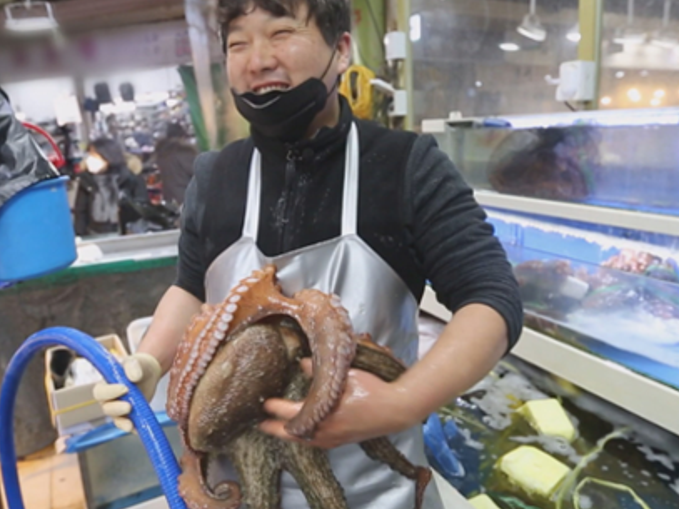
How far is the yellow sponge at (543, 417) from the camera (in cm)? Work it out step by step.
Opposite edges: (533, 399), (572, 441)
Real size ≈ 23.7 cm
Size in the image = √((572 − 533)² + (441 − 399)²) = 57 px
Focal length ≈ 520 px
Distance = focal length × real size ÷ size in the image = 520 × 23.7 ÷ 57 = 216.2 cm
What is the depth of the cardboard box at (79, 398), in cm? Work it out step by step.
Opposite edges: (67, 345), (67, 436)
Real size ≈ 31.9 cm
Size in the image = 436 − 345 = 91 px
Distance = focal length × real size ÷ size in the image = 520 × 31.9 ÷ 91 = 182.3 cm
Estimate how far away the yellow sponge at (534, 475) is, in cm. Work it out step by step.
Opposite edges: (502, 456), (554, 491)
Real size ≈ 22.1 cm
Size in the image = √((554 − 502)² + (491 − 456)²) = 63 px
Distance = focal length × real size ÷ size in the image = 520 × 22.1 ÷ 63 = 182.4 cm
